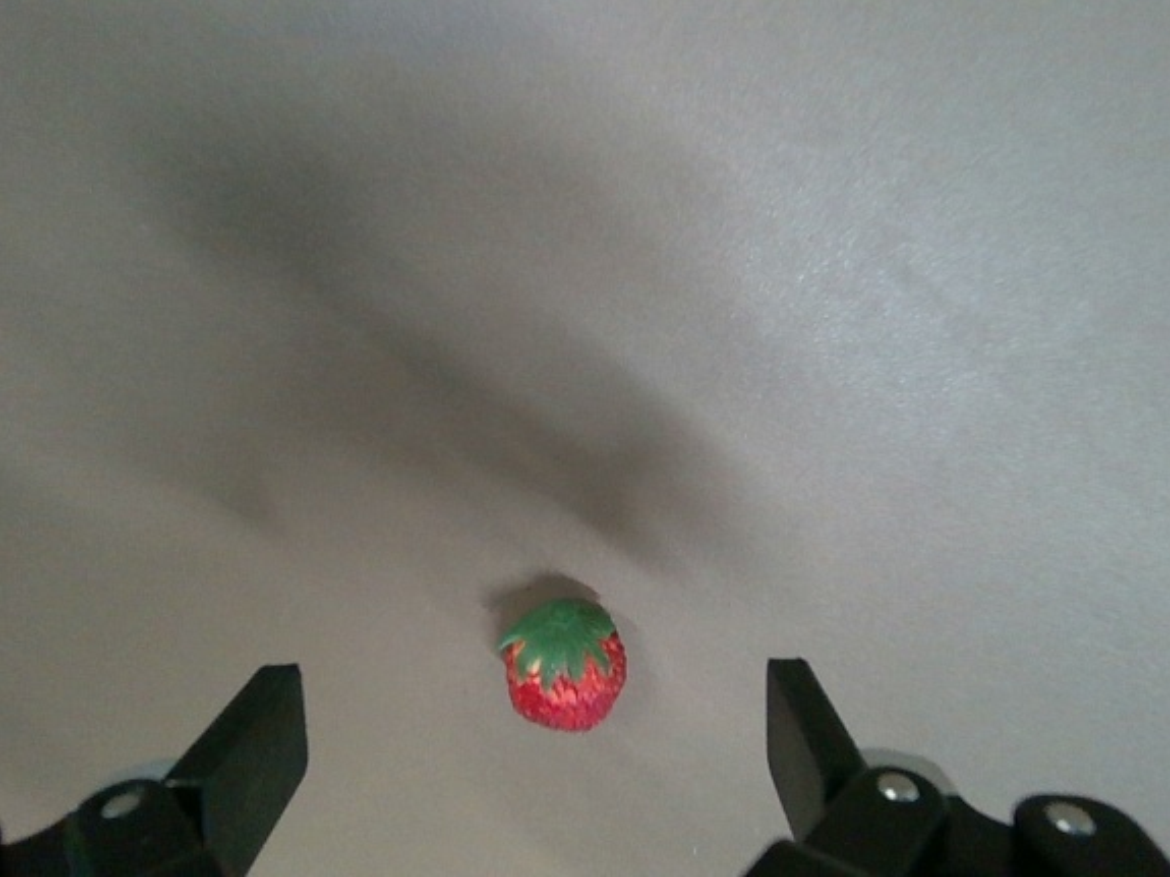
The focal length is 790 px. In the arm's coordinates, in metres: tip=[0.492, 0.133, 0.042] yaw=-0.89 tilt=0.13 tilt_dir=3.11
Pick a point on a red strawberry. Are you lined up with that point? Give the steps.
Red strawberry: pixel (564, 652)
Going straight down, the gripper lands at: (561, 582)
Offset right in the picture ≈ 0.001 m
Offset up in the picture ≈ -0.014 m
Picture right, in the arm's axes = (cos(yaw), sin(yaw)) = (cos(-0.89), sin(-0.89)) = (0.629, -0.777)
Picture up, in the arm's axes = (-sin(yaw), cos(yaw)) = (0.777, 0.629)
Move = offset right · picture right + offset up · picture up = 0.001 · (0.629, -0.777) + (-0.014) · (0.777, 0.629) = (-0.010, -0.010) m
Target = tip + move = (0.492, 0.133) + (-0.010, -0.010) = (0.482, 0.123) m
Distance to move = √((-0.010)² + (-0.010)²) = 0.014 m
Lined up (within 0.02 m)? 0.014 < 0.02, so yes
